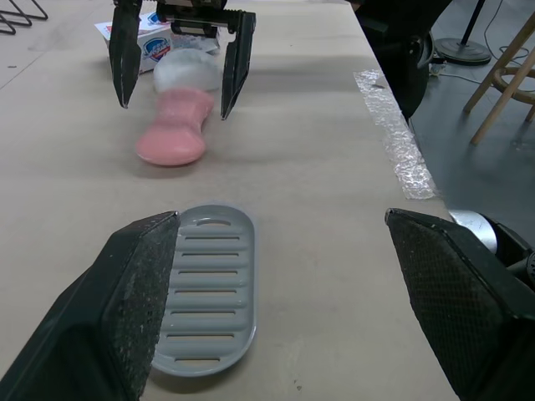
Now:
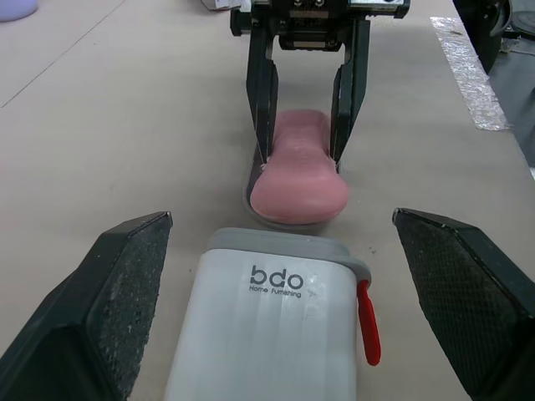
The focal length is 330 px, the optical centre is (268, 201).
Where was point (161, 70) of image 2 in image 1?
[58, 155]
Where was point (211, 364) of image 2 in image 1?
out of view
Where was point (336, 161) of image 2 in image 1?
moved
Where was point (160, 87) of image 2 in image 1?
[55, 178]
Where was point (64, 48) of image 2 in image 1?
out of view
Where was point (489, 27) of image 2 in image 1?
[415, 61]
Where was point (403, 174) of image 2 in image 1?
[329, 268]
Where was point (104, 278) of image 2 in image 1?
on the gripper
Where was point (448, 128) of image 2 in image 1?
[376, 201]
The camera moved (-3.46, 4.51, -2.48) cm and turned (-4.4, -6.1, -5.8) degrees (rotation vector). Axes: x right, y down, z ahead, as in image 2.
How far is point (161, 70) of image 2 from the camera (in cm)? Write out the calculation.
Same point in image 1: (58, 155)
Lens distortion: small
With the camera's turn undone = (58, 155) rotated by (4.4, 6.1, 5.8) degrees = (108, 114)
Parallax in x = 108 - 161 = -53 px
Pixels from centre = 108 - 268 = -160 px
Depth = (focal length * move right - pixels from centre * move ahead) / parallax = (330 * (-3.46) - (-160) * (-2.48)) / (-53) = (-1141.8 - 396.8) / (-53) = -1538.6 / (-53) = 29.0 cm
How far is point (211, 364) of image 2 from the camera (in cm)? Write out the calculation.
Same point in image 1: out of view, so can't triangulate
Estimated depth ~ 10.3 cm
